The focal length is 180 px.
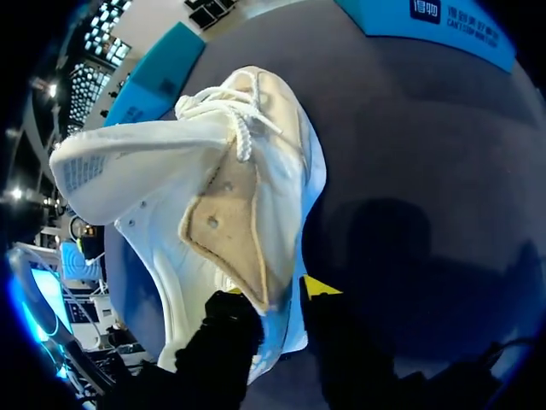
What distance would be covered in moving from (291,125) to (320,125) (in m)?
0.059

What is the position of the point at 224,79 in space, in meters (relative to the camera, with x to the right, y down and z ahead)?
(-0.107, -0.233, 0.243)

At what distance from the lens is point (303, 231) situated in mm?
156

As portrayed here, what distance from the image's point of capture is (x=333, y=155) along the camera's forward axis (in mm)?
154

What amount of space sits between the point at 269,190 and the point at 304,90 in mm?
154

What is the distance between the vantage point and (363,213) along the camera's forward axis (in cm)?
13.8

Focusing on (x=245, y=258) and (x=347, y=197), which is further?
(x=347, y=197)

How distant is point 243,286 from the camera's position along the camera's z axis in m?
0.077

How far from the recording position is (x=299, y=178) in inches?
4.38

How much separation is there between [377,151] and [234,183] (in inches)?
4.92

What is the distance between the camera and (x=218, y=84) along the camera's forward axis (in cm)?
24.6

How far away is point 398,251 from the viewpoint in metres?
0.122

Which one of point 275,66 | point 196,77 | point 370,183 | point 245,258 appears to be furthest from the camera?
point 196,77

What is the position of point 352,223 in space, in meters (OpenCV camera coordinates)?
(0.056, 0.011, 0.141)

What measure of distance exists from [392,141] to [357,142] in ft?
0.111

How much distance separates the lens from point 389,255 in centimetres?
12.5

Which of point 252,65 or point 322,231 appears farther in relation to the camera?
point 252,65

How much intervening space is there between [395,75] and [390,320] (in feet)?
0.838

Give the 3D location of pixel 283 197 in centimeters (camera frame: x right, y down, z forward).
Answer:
(-0.1, -0.7, 10.2)

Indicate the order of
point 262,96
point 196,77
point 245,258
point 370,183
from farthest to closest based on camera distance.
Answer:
point 196,77
point 370,183
point 262,96
point 245,258

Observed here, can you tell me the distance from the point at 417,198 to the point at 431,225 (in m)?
0.026

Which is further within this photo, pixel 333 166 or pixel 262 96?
pixel 333 166

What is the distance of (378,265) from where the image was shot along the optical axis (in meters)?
0.128
